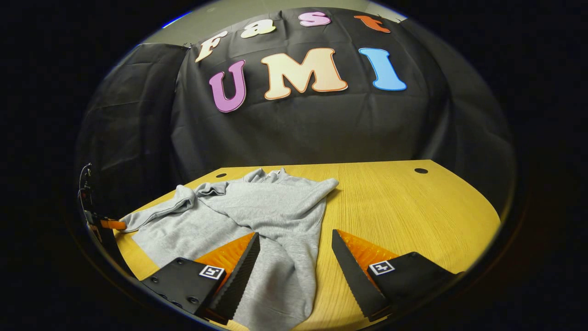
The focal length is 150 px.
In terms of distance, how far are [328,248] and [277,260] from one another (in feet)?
0.266

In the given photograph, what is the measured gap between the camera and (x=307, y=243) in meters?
0.196

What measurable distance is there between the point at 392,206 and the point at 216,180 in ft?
2.196

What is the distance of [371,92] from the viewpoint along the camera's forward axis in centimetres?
48.4

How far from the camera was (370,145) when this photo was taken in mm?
569

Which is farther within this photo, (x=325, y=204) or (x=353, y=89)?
(x=353, y=89)

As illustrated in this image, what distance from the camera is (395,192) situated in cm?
30.8

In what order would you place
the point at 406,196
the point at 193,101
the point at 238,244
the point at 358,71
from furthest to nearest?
the point at 193,101
the point at 358,71
the point at 406,196
the point at 238,244

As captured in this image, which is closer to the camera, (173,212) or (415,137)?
(173,212)

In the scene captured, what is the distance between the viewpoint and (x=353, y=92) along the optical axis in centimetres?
50.7

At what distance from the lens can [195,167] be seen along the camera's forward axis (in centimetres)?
87.6

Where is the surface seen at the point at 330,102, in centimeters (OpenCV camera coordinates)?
(14.8, -32.1, 55.1)

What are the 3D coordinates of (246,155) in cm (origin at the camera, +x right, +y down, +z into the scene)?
(-26.1, -8.7, 76.4)

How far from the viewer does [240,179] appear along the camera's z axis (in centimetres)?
52.4

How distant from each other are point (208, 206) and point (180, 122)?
88.2 centimetres

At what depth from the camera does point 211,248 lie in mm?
199

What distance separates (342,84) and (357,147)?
31.8 cm

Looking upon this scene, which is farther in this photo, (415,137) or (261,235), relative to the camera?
(415,137)

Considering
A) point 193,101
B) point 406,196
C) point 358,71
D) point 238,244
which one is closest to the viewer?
point 238,244

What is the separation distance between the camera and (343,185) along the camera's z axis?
1.331ft

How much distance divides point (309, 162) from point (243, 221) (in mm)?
469

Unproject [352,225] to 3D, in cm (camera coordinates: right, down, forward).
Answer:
(10.4, 11.6, 23.6)

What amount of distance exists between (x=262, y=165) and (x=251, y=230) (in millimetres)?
538
